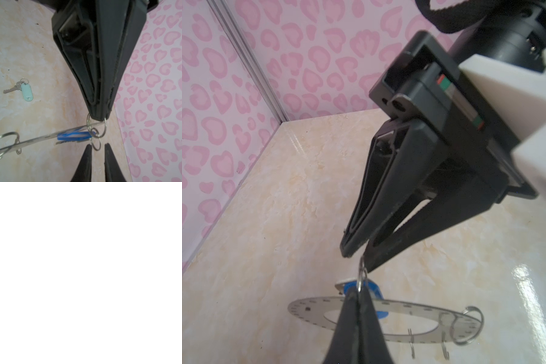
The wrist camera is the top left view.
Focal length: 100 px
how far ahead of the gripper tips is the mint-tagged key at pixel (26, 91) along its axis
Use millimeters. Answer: Roughly 182 mm.
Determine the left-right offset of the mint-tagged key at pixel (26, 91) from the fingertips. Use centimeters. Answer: Probably 19.5 cm left.
